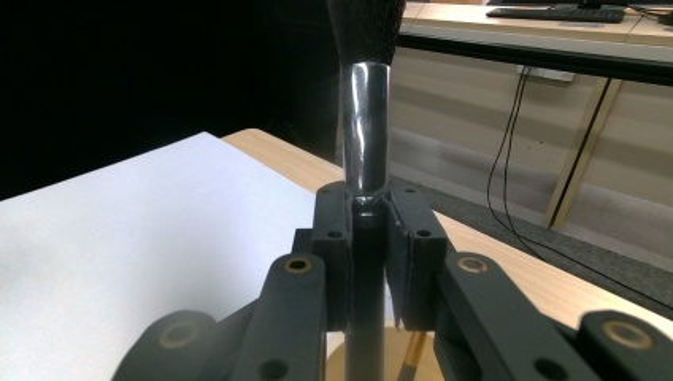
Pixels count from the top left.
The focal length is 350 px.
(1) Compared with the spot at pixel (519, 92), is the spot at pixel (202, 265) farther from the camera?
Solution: No.
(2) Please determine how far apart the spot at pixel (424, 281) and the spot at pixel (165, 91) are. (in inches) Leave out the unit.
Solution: 41.3
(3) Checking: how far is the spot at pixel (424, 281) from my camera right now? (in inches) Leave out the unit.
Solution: 3.0
